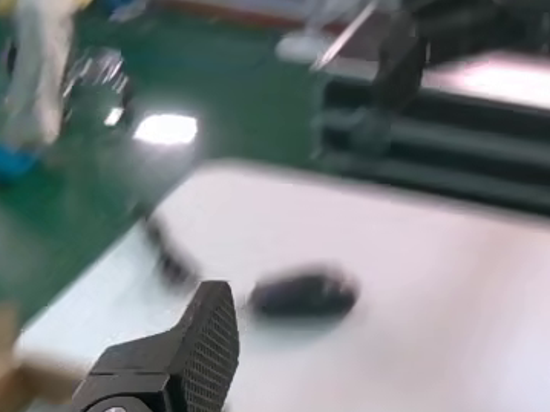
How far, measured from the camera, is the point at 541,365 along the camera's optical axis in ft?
1.900

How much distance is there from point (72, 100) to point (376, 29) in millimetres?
1333

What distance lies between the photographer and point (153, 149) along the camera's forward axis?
2.528 metres

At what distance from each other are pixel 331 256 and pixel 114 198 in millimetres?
1603

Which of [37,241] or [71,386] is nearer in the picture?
[71,386]

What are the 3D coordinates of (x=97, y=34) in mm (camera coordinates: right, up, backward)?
(-854, 844, -3626)

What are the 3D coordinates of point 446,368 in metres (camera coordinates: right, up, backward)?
(0.156, -0.149, -0.586)

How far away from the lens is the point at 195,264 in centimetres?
74.3

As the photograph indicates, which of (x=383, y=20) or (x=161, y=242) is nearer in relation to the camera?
(x=161, y=242)

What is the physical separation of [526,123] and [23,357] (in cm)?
158.2

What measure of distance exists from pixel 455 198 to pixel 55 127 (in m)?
1.323

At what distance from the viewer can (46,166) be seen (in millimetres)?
2438

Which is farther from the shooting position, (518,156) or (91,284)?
(518,156)

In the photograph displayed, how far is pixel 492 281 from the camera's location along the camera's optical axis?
0.691m

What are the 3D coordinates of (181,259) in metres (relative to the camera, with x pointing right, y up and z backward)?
(-0.097, -0.059, -0.748)

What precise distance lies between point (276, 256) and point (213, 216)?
0.369 ft

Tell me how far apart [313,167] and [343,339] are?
1.778 m

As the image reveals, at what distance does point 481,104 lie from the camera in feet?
6.025

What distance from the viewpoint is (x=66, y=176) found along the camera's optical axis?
2.381 metres

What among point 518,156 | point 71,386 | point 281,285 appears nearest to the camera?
point 71,386

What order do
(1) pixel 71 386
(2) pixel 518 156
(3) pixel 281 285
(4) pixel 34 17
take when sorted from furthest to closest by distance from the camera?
(4) pixel 34 17 → (2) pixel 518 156 → (3) pixel 281 285 → (1) pixel 71 386

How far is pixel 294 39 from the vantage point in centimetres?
345.8

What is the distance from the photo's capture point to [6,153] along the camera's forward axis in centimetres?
233.1
